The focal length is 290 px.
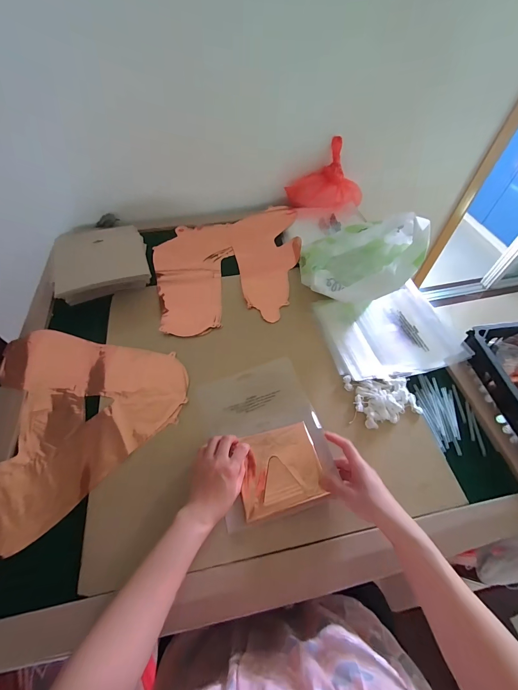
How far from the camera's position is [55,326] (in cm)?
68.3

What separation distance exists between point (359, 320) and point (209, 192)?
22.76 inches

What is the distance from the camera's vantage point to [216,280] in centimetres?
75.9

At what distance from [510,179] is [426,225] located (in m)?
2.129

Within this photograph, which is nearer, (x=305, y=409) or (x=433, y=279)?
(x=305, y=409)

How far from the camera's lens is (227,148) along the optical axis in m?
0.802

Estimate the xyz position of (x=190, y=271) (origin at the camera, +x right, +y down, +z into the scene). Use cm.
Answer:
(-18.1, -19.7, 78.4)

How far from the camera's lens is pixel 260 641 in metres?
0.418

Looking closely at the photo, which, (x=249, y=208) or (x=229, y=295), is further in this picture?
(x=249, y=208)

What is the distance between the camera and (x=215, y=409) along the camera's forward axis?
550 millimetres

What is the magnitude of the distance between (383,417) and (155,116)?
84.4 cm

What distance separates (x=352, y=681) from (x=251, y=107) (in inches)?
42.06

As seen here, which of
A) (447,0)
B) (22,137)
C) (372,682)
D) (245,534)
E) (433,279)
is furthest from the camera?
(433,279)

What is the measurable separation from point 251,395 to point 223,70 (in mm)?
769

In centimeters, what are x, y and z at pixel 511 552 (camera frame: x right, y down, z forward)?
(46.2, 38.0, 53.9)

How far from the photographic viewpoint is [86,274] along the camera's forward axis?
67.9 centimetres

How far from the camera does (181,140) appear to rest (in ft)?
2.473

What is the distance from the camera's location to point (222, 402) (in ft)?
1.826

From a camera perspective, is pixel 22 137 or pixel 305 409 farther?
pixel 22 137

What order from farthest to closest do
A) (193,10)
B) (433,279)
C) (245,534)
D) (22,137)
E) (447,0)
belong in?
(433,279) → (22,137) → (447,0) → (193,10) → (245,534)

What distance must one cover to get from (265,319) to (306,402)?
0.218 metres

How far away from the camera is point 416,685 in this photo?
437mm

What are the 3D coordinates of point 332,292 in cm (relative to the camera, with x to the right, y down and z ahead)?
(15.8, -11.3, 63.6)
